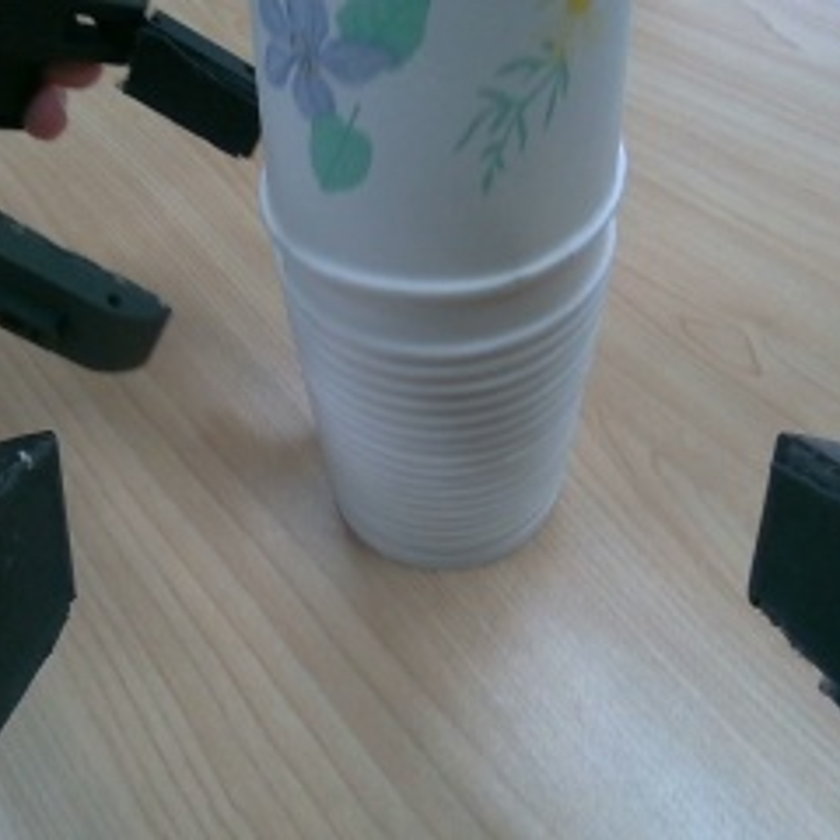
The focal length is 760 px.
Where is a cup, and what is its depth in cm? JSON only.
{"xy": [442, 180], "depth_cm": 11.9}
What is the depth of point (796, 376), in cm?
24.6
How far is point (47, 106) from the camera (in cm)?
21.0
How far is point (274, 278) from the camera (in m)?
0.302
